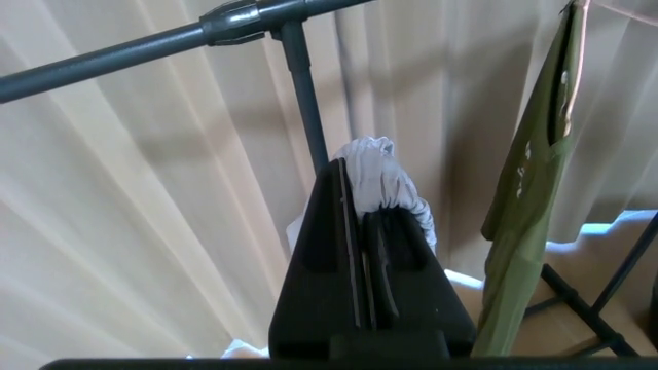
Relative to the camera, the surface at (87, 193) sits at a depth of 58.8 cm.
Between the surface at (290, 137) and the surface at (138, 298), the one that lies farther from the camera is the surface at (138, 298).
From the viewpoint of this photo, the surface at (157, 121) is 53.7 cm away.
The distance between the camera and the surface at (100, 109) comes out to 50.1 cm.
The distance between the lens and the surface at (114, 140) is 53.7 cm.
